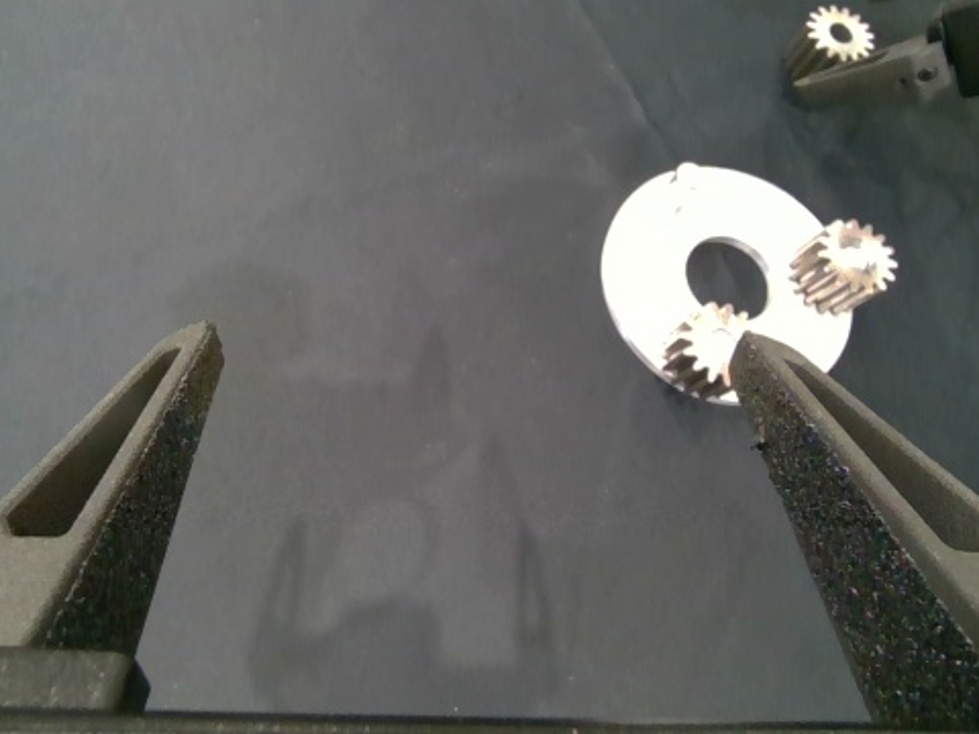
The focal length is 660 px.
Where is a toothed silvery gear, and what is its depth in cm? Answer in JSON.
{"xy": [841, 266], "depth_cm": 20.6}
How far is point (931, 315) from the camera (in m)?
0.367
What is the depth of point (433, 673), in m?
0.281
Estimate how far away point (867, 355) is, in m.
0.354
